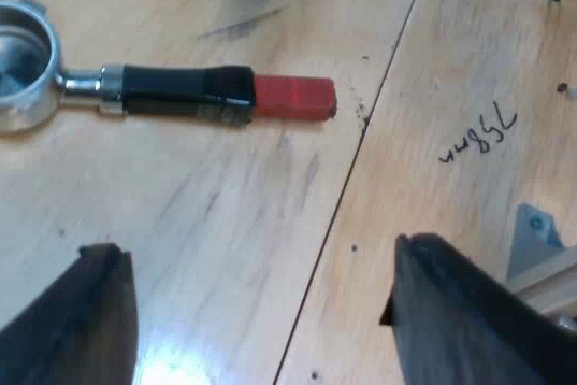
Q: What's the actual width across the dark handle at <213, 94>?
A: 26 mm
